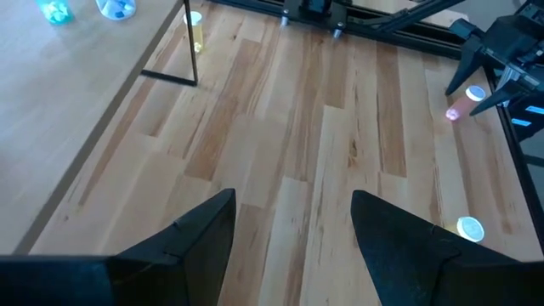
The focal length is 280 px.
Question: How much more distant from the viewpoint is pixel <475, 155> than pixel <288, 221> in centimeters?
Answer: Relative to the camera, pixel <475, 155> is deeper than pixel <288, 221> by 9.2cm.

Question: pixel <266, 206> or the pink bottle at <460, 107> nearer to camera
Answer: Looking at pixel <266, 206> and the pink bottle at <460, 107>, what sits nearer the lens is pixel <266, 206>.

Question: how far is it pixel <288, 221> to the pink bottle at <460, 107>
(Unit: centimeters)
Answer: The straight-line distance between pixel <288, 221> and the pink bottle at <460, 107> is 34.7cm.

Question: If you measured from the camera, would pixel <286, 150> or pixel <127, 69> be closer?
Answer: Weighing pixel <286, 150> against pixel <127, 69> for camera distance, the nearer is pixel <127, 69>.

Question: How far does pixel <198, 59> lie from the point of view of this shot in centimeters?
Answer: The estimated depth of pixel <198, 59> from the camera is 46.5cm.

